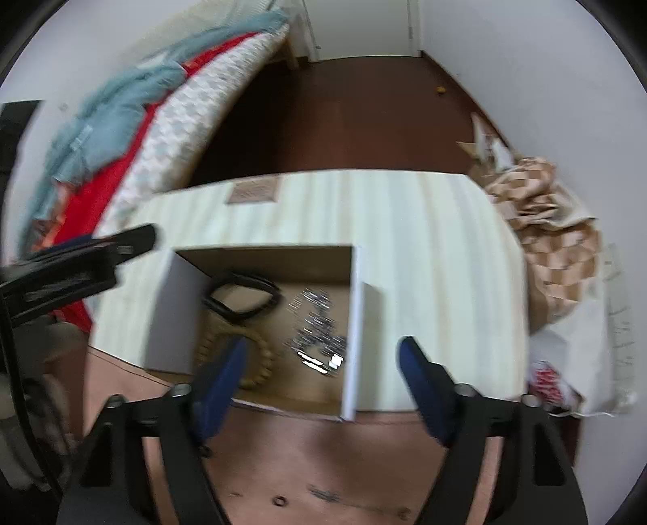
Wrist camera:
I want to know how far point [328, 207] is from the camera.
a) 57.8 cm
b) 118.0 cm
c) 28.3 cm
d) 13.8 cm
c) 28.3 cm

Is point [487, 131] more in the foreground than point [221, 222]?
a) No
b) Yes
a) No

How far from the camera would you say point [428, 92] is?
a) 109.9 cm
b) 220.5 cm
a) 109.9 cm

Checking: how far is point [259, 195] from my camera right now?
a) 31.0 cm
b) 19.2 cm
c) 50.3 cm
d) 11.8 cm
a) 31.0 cm

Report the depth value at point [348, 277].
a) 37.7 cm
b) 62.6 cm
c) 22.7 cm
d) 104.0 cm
c) 22.7 cm

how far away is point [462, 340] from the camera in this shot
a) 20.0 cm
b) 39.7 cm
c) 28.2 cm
a) 20.0 cm

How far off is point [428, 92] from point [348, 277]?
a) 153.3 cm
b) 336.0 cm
a) 153.3 cm

